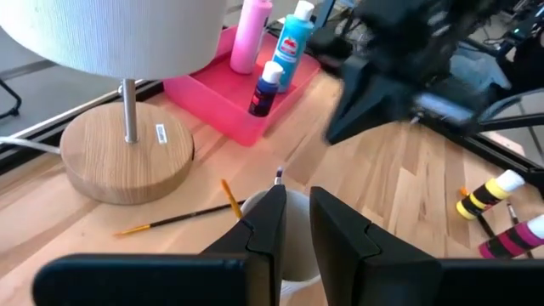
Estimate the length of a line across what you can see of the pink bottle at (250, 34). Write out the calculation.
Actual size ≈ 4.9 cm
Edge pixels: (236, 31), (261, 38)
Apparent size = √((261 − 236)² + (38 − 31)²) = 26 px
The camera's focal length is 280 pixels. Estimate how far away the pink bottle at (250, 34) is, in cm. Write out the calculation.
Depth = focal length × actual size ÷ apparent size = 280 × 4.9 ÷ 26 = 52.8 cm
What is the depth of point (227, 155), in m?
0.397
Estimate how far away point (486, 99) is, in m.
0.205
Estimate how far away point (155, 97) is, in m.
0.436
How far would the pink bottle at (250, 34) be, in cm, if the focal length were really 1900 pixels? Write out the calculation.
Depth = focal length × actual size ÷ apparent size = 1900 × 4.9 ÷ 26 = 358.1 cm
